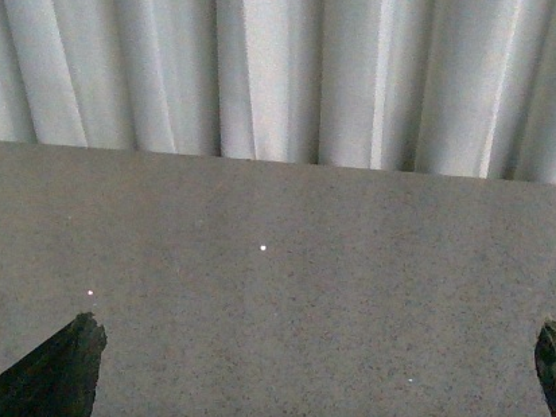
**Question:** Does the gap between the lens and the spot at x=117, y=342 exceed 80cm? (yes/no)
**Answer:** No

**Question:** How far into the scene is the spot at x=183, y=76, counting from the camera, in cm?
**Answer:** About 67.1cm

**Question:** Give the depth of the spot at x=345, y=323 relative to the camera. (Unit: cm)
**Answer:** About 45.8cm

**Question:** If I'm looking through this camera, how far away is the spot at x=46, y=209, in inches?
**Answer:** About 24.3in

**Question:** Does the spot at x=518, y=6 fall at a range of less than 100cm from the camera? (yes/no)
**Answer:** Yes

